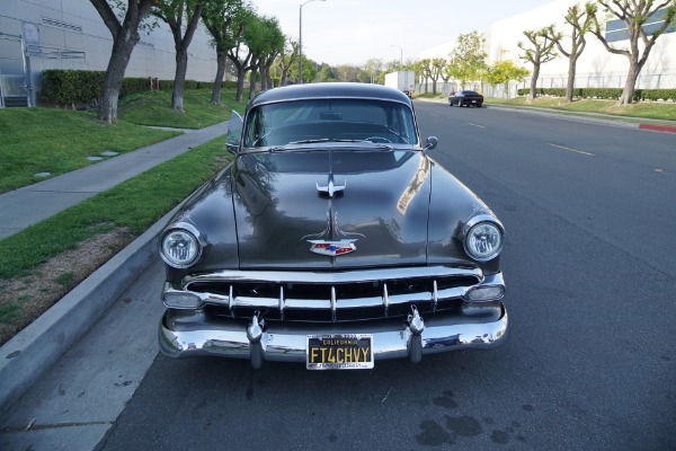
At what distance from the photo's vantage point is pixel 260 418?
287 cm

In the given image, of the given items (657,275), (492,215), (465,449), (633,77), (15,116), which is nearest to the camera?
(465,449)

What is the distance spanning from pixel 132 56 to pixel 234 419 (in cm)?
2943

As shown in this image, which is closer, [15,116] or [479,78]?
[15,116]

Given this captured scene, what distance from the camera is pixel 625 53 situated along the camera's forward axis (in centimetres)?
3039

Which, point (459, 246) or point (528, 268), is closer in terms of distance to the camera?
point (459, 246)

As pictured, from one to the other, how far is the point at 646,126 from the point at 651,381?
72.3 ft

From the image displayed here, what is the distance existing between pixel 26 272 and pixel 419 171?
3.23 meters

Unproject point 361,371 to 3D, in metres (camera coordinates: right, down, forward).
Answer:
(0.14, 0.88, 3.31)

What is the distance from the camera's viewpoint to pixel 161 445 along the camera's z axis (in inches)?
105

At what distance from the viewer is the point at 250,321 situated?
291cm

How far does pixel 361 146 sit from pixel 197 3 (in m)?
17.0

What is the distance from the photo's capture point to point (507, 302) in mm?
4297

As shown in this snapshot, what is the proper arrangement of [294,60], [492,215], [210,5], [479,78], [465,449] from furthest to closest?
1. [294,60]
2. [479,78]
3. [210,5]
4. [492,215]
5. [465,449]

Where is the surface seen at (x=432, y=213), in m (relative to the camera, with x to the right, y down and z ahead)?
(0.54, -0.07, 3.15)

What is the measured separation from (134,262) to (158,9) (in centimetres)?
1926

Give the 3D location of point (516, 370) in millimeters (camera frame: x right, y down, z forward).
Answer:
(1081, 876, 3324)

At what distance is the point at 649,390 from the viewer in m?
3.07

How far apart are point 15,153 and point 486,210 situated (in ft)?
30.2

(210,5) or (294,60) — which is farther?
(294,60)

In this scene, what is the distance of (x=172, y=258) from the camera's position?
3.01 metres

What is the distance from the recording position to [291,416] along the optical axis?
289cm

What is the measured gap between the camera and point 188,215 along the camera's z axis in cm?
317
